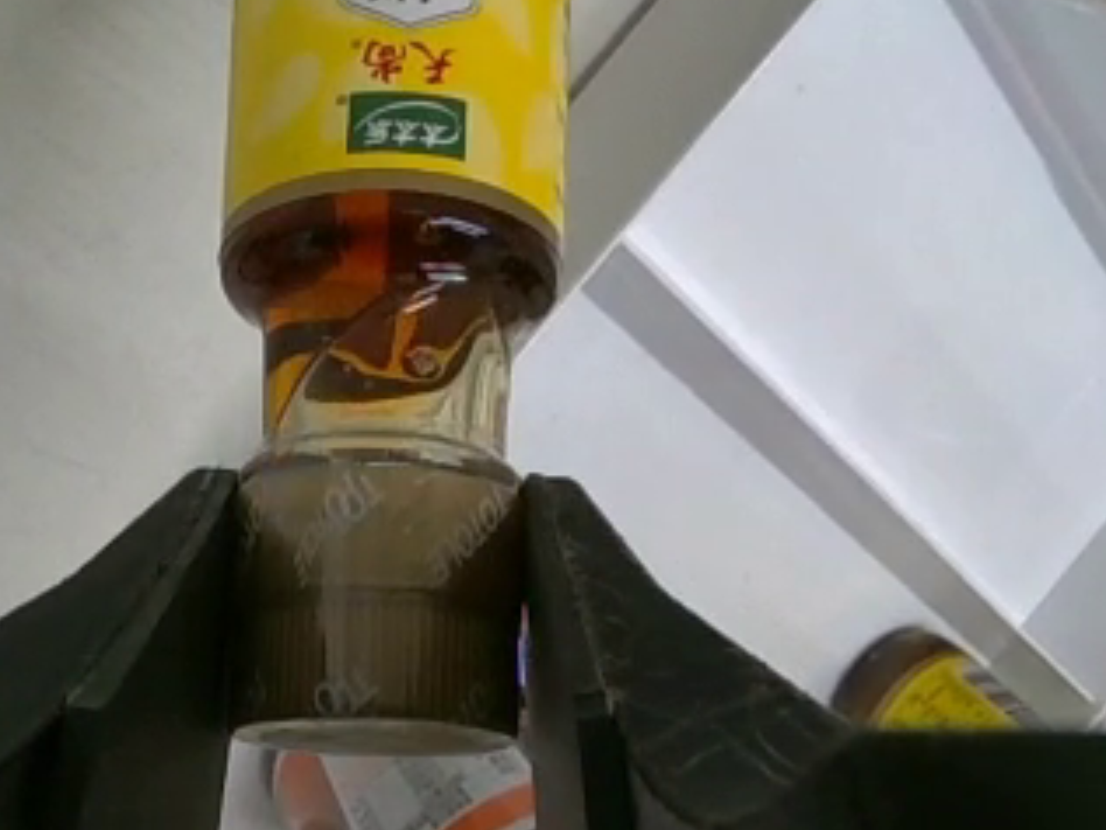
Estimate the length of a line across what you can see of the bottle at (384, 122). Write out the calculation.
Physical size: about 3.6 cm
Edges: (232, 114), (561, 132)
Size in pixels = sqrt((561 - 232)^2 + (132 - 114)^2) = 329 px
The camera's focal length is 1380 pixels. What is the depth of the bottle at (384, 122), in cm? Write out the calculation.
Distance = focal length * physical size / size in pixels = 1380 * 3.6 / 329 = 15.1 cm
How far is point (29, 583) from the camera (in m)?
0.26
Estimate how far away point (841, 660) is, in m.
0.39
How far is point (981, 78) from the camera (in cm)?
32.1
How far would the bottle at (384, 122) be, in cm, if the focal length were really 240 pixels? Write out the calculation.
Distance = focal length * physical size / size in pixels = 240 * 3.6 / 329 = 2.6 cm
